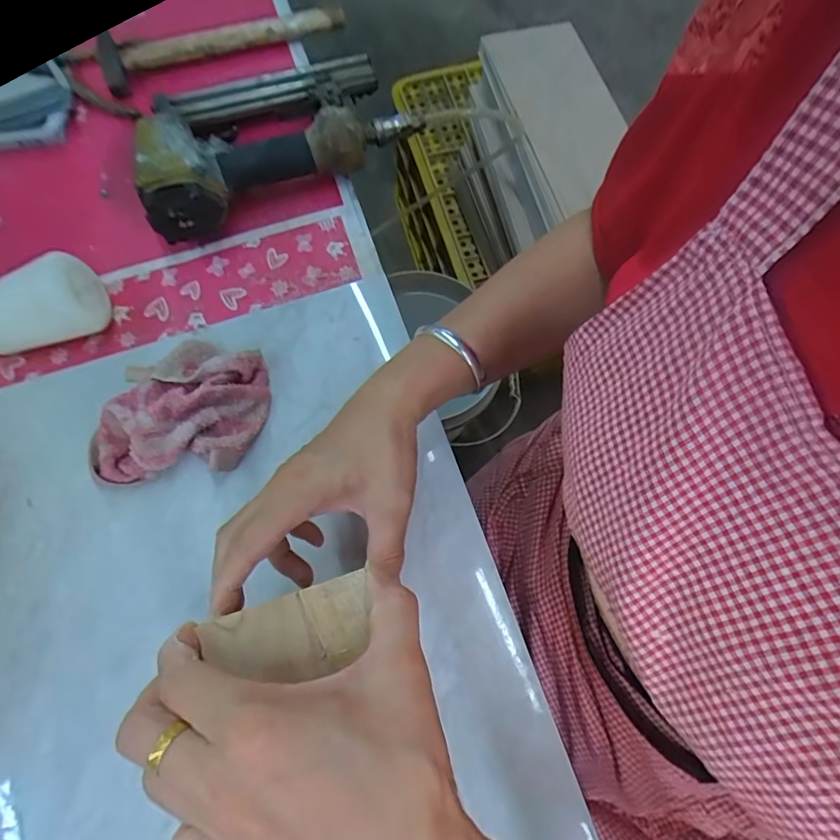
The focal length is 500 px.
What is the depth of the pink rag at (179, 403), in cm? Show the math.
Edges: (101, 412), (269, 412)
Real size ≈ 13.0 cm
Size in pixels = 269 - 101 = 168 px
Depth = focal length · real size / size in pixels = 500 · 13.0 / 168 = 38.7 cm
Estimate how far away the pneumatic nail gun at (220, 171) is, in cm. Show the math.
Edges: (136, 192), (377, 79)
Real size ≈ 24.3 cm
Size in pixels = √((377 - 136)² + (192 - 79)²) = 266 px
Depth = focal length · real size / size in pixels = 500 · 24.3 / 266 = 45.7 cm
